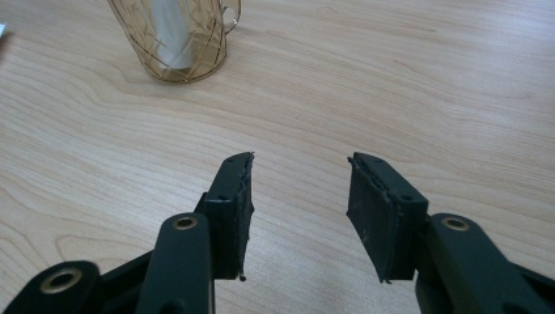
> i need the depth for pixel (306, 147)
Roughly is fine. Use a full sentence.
The estimated depth of pixel (306, 147) from the camera is 184 mm.
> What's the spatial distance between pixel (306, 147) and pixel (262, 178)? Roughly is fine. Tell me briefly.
From pixel (306, 147) to pixel (262, 178) it is 36 mm.
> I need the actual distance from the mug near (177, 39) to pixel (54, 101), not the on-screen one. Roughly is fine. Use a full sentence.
The distance from the mug near (177, 39) to pixel (54, 101) is 111 mm.
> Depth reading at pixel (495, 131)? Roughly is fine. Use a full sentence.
Relative to the camera, pixel (495, 131) sits at a depth of 187 mm.
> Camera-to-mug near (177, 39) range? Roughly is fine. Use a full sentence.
Along the camera's viewing axis, the mug near (177, 39) is 200 mm out.
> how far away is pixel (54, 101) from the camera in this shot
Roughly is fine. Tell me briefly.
Measured from the camera, pixel (54, 101) is 218 mm away.
